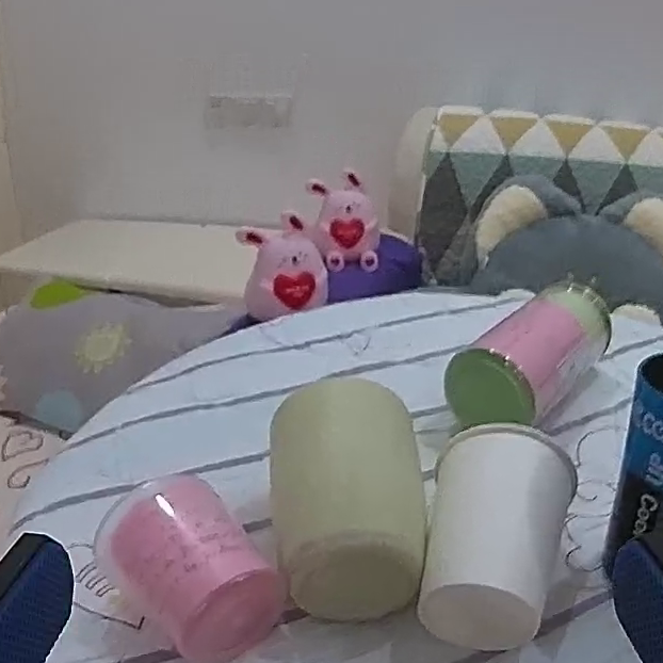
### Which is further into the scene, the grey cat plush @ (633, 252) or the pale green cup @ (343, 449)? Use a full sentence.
In this photo, of the grey cat plush @ (633, 252) and the pale green cup @ (343, 449), the more distant one is the grey cat plush.

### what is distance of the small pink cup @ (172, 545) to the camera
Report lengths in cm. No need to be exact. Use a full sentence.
The small pink cup @ (172, 545) appears at a camera distance of 26cm.

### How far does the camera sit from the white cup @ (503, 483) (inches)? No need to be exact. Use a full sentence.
From the viewpoint of this photo, the white cup @ (503, 483) is 11in away.

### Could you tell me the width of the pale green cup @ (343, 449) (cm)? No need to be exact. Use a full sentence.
Side to side, the width of the pale green cup @ (343, 449) is about 7cm.

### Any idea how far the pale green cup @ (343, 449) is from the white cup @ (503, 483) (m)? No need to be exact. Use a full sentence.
The white cup @ (503, 483) lies at a distance from the pale green cup @ (343, 449) of about 0.07m.

